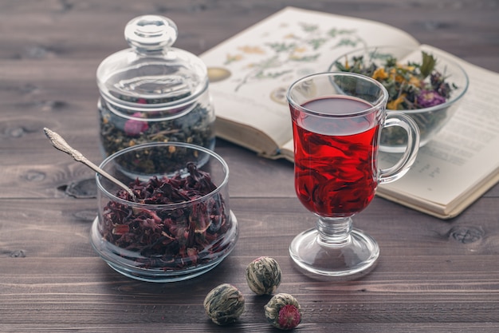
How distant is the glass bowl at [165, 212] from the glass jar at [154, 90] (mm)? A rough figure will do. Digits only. 170
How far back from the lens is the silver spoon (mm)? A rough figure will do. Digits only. 867
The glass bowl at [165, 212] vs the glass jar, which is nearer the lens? glass bowl
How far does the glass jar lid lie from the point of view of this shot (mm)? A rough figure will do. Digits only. 989
